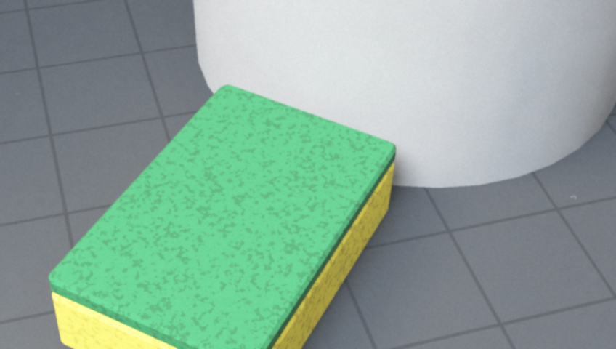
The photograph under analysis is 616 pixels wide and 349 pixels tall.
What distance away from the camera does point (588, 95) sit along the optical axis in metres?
0.336

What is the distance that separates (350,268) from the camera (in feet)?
1.013

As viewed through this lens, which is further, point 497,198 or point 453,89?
point 497,198

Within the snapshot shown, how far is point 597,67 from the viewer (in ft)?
1.073

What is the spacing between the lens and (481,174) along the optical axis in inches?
13.31

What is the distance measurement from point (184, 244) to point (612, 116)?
177 mm

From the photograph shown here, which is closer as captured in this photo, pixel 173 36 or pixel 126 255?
pixel 126 255

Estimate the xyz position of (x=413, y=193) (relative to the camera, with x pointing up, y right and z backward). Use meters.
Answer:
(-0.006, 0.035, -0.337)

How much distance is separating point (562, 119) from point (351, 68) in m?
0.076

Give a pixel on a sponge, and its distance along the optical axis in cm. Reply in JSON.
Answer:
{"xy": [228, 233], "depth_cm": 28.1}

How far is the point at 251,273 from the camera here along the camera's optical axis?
10.67 inches

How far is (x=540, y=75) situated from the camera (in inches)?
12.31

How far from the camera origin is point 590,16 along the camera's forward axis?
304mm

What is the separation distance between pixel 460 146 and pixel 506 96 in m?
0.023

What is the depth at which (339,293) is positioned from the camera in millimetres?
305

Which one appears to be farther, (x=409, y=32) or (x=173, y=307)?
(x=409, y=32)

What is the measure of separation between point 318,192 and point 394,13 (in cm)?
5.6

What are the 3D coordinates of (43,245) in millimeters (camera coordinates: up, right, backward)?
(-22, -81, -313)
